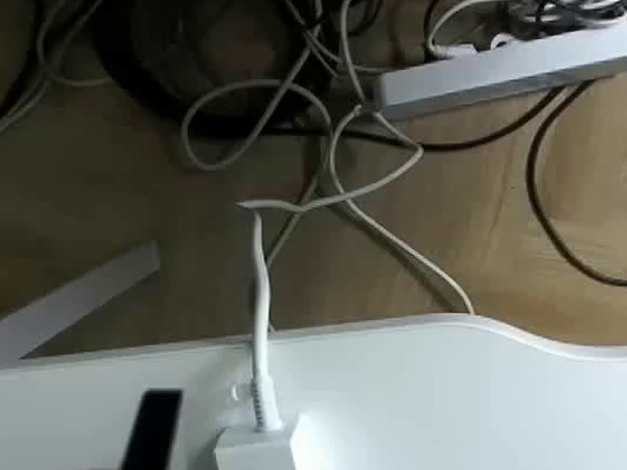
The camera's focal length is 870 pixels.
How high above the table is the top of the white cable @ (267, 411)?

Its top is 2.7 cm up.

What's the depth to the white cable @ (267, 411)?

Its depth is about 47.6 cm.

